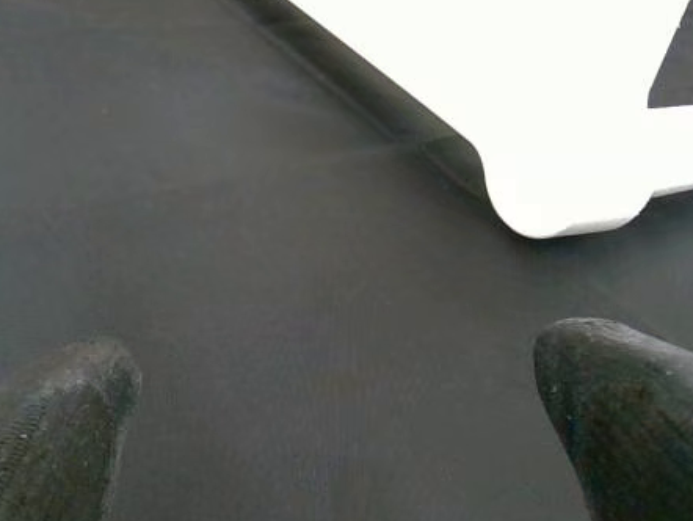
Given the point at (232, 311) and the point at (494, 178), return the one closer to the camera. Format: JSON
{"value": "point at (232, 311)"}
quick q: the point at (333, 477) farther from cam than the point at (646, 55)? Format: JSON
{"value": false}
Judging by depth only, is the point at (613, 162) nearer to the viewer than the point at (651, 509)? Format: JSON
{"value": false}
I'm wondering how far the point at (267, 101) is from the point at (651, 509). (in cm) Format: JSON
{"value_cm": 36.4}
